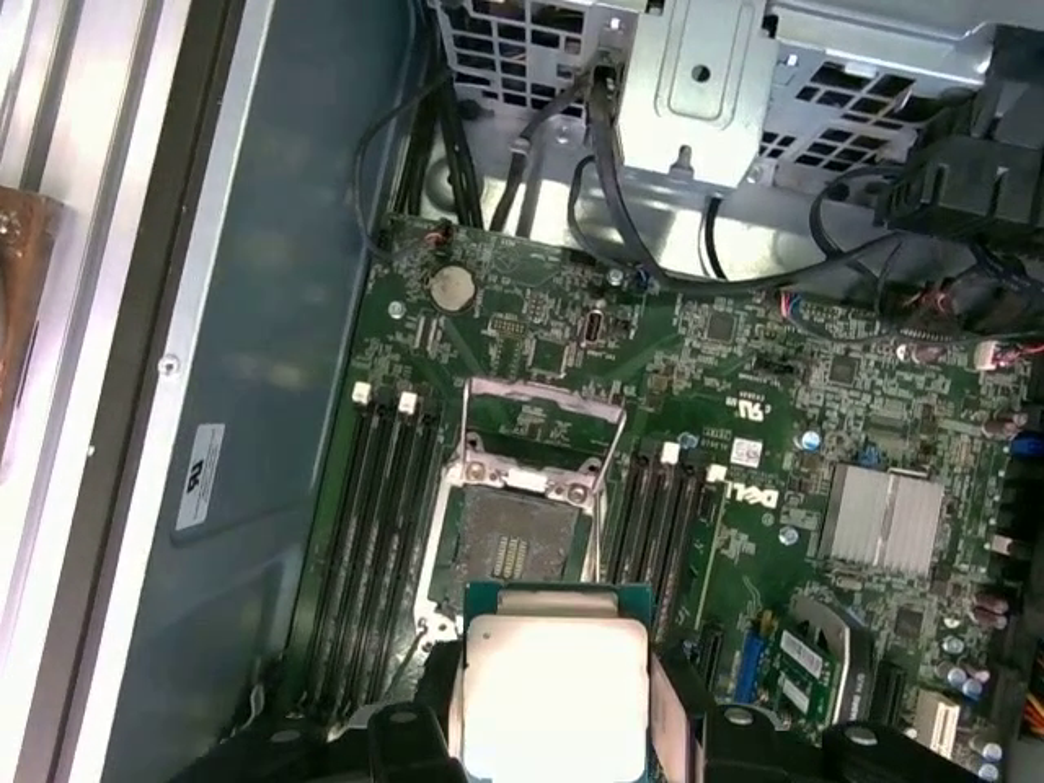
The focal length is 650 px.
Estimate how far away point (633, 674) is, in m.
0.15
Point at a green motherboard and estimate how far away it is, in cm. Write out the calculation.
Position in the image: (752, 416)
Opposite edges: (329, 457), (978, 588)
Span in the image = sqrt((978 - 329)^2 + (588 - 457)^2) = 662 px
Actual span: about 30.1 cm
Distance = focal length * actual span / span in the image = 650 * 30.1 / 662 = 29.6 cm
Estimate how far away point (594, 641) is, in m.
0.15
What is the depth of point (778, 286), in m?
0.29
